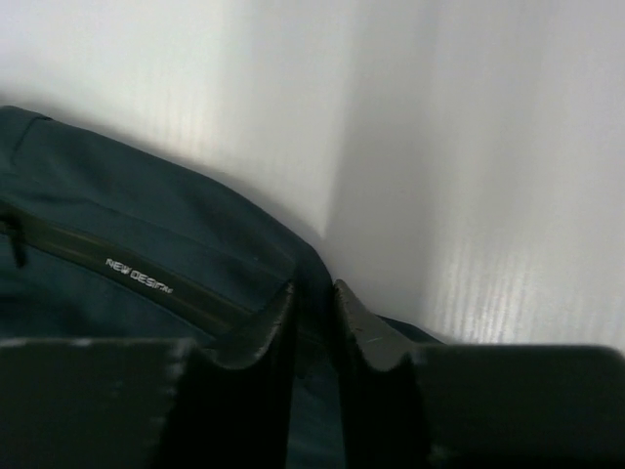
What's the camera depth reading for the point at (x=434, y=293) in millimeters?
Approximately 164 millimeters

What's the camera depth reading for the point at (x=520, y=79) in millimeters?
Approximately 146 millimeters

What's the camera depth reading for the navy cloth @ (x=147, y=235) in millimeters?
Approximately 163 millimeters

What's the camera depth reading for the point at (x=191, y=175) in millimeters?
Approximately 159 millimeters

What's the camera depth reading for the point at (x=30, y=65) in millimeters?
Approximately 195 millimeters

